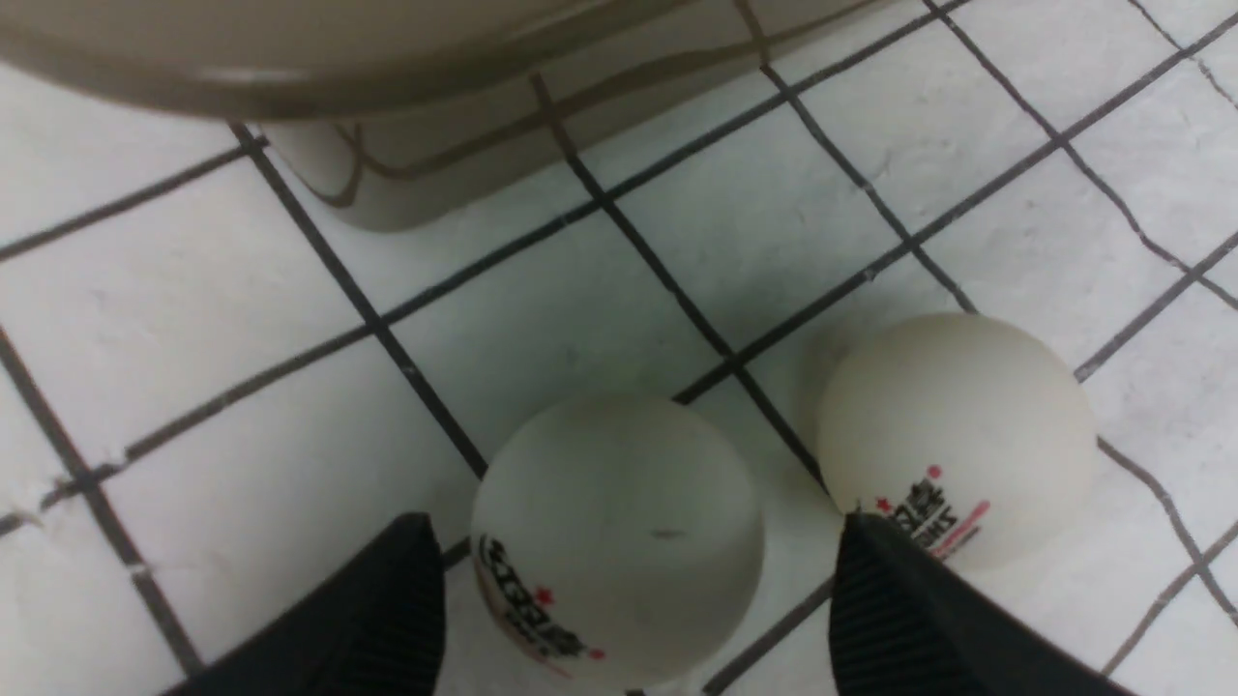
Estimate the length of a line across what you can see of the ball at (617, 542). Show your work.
True span ≈ 3.8 cm
Edge pixels: (472, 542), (763, 542)
Span in pixels = 763 - 472 = 291 px
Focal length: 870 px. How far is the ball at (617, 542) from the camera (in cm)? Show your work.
Distance = focal length * true span / span in pixels = 870 * 3.8 / 291 = 11.4 cm
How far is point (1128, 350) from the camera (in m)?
0.18
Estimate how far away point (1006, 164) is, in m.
0.19
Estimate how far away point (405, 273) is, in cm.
15.3
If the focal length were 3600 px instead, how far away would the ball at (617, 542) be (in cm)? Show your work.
Distance = focal length * true span / span in pixels = 3600 * 3.8 / 291 = 47.0 cm
